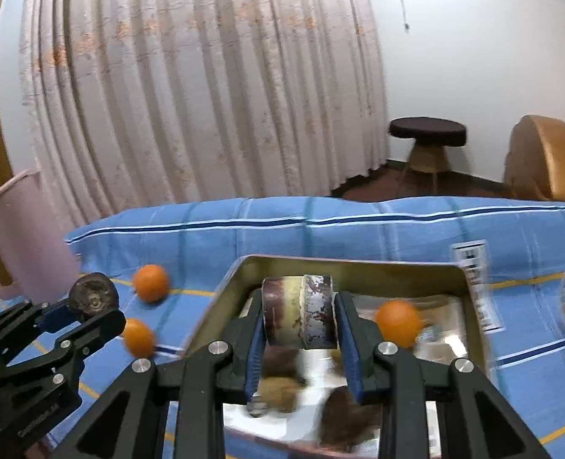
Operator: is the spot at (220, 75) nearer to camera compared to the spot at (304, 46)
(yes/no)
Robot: yes
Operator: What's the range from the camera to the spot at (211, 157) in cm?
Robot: approx. 115.3 centimetres
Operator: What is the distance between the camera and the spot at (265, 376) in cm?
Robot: approx. 15.6 centimetres
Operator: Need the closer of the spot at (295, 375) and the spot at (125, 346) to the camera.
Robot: the spot at (295, 375)
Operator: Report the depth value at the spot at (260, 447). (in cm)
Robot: approx. 12.7 centimetres
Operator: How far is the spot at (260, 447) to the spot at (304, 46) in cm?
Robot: approx. 170.8 centimetres
